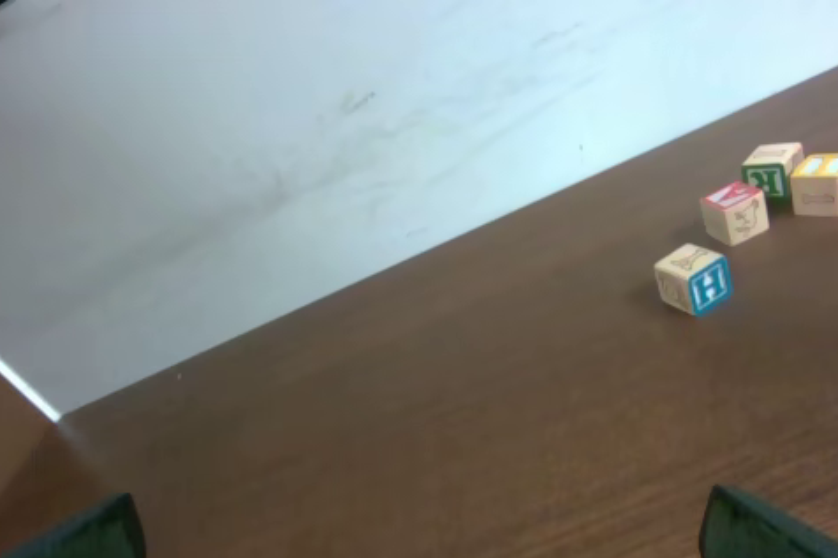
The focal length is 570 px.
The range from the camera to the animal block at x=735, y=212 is 38.6 centimeters.
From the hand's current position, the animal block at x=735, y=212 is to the right.
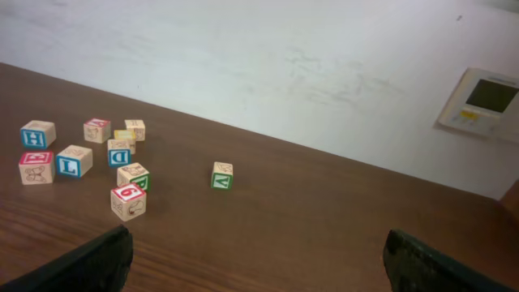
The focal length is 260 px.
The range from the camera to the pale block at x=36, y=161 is 32.4 centimeters.
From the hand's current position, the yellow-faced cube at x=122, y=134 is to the left.
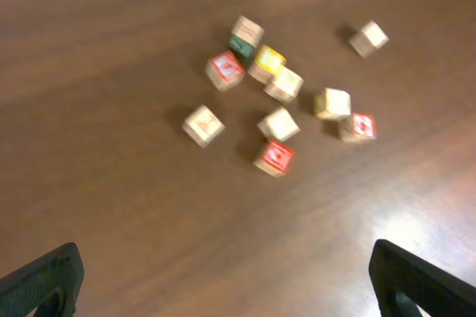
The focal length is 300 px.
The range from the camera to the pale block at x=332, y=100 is 38.0 centimeters.
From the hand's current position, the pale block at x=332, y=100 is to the right.
